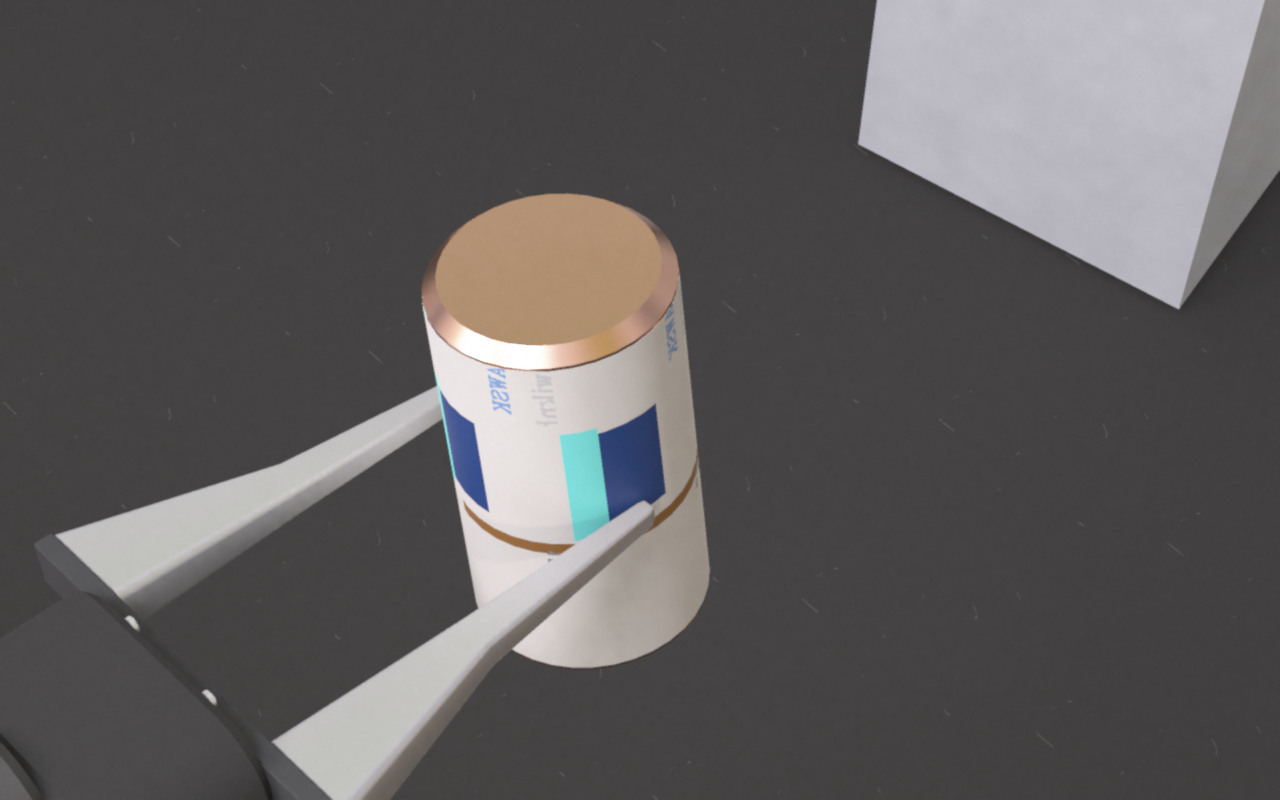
Operator: Estimate the distance from the camera to the can at (571, 416).
Robot: 0.78 m
Operator: Estimate the distance from the camera to the spot at (690, 578).
Robot: 0.84 m
Operator: Estimate the distance from the camera to the spot at (1115, 46).
Robot: 1.81 m
Operator: Estimate the distance from the camera to the spot at (1042, 576).
Robot: 1.83 m
Operator: Estimate the distance from the camera to the spot at (503, 16).
Robot: 2.08 m
Operator: Estimate the distance from the camera to the spot at (409, 643).
Robot: 1.79 m
Operator: need distance the spot at (649, 643) to the can at (571, 416)
Robot: 0.09 m
